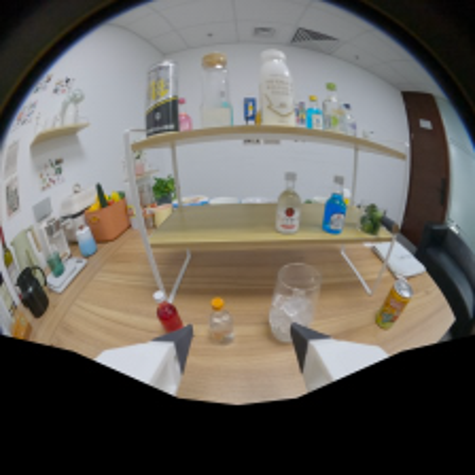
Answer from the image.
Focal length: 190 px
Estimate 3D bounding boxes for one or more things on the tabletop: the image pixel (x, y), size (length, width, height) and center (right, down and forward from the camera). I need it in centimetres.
1. clear bottle with orange cap: [221, 325]; [3.3, 2.9, 9.8]; [-2.6, 14.1, 26.8] cm
2. red liquid bottle: [168, 317]; [3.4, 2.5, 9.8]; [-11.7, 13.7, 28.3] cm
3. glass of ice: [297, 285]; [6.9, 6.6, 13.4]; [8.7, 11.5, 26.8] cm

